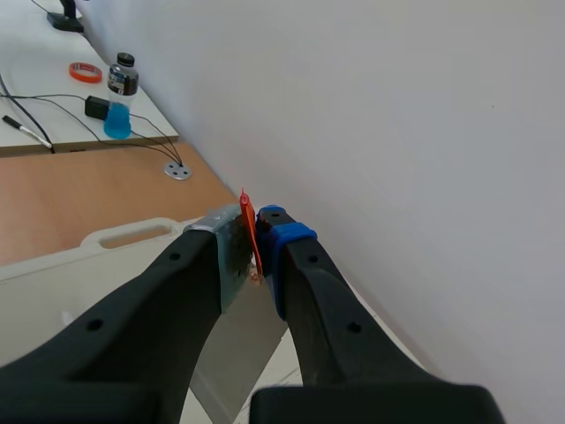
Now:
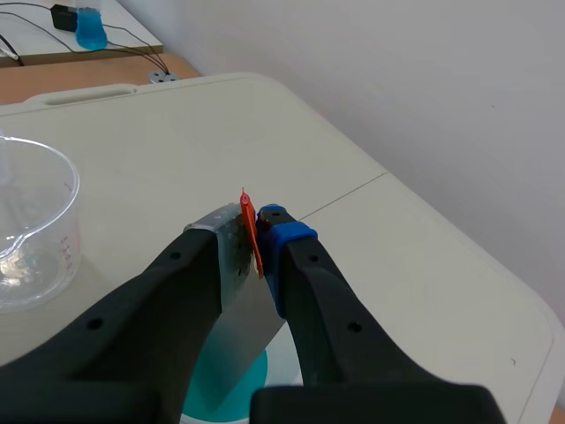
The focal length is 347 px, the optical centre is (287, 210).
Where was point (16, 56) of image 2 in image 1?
[50, 145]
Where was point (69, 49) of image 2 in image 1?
[96, 138]
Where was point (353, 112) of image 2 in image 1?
[345, 238]
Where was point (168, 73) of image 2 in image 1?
[181, 165]
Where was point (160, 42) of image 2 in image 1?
[176, 132]
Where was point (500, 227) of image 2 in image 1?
[461, 359]
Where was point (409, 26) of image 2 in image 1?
[397, 187]
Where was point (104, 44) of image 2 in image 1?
[127, 134]
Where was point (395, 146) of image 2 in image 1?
[378, 273]
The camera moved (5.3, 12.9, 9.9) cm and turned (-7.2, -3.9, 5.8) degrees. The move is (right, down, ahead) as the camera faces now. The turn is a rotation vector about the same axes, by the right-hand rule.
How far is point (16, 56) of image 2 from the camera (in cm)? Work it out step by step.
Match in image 1: (50, 145)
Lens distortion: too large to triangulate
Depth by eye ≈ 74.1 cm
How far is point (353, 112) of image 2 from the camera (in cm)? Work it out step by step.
Match in image 1: (345, 238)
Lens distortion: small
With the camera's turn undone = (345, 238) rotated by (7.2, 3.9, -5.8) degrees = (370, 187)
Shift in y = 187 - 112 = 75 px
Pixels from centre = 187 - 210 = -23 px
Depth = (focal length × move down - pixels from centre × move ahead) / shift = (347 × 12.9 - (-23) × 9.9) / 75 = (4476.3 - (-227.7)) / 75 = 4704 / 75 = 62.7 cm
